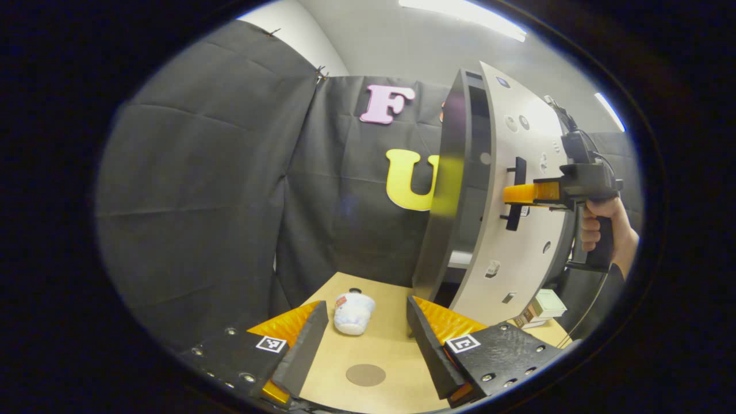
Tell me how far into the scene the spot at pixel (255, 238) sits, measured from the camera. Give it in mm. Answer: 766 mm
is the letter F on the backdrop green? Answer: No, the F is pink or light purple.
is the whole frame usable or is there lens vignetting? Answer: There's heavy fisheye vignetting, so the corners and edges are black around a roughly oval view.
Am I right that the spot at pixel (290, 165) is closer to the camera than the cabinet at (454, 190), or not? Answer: no
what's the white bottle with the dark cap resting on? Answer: It's lying on the light wood tabletop.
